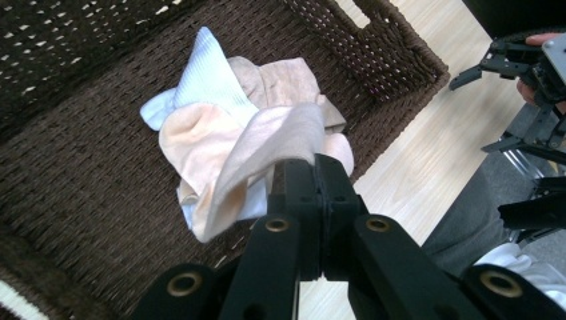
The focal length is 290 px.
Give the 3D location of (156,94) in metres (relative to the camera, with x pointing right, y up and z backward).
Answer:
(-0.135, 0.071, -0.308)

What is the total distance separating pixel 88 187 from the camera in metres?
0.28

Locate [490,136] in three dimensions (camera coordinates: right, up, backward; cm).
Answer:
(32.2, 3.7, -44.6)

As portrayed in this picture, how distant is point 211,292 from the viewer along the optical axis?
0.06 m

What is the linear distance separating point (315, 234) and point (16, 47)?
0.936ft

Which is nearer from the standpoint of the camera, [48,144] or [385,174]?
[48,144]

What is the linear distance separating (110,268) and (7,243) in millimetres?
81

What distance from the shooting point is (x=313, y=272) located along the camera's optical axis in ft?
0.27

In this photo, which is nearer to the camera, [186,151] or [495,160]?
[186,151]

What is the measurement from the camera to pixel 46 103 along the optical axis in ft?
0.91

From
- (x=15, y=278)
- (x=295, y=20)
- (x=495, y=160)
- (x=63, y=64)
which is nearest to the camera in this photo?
(x=15, y=278)

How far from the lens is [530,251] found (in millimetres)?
1201

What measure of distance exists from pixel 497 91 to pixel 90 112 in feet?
1.86

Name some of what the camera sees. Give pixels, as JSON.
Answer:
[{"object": "beige cloth", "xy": [267, 143]}]

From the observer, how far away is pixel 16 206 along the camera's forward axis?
0.859ft

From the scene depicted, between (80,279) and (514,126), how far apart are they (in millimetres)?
504

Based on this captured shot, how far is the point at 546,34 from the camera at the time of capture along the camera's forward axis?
1.098ft

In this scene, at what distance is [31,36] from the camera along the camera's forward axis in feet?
0.75
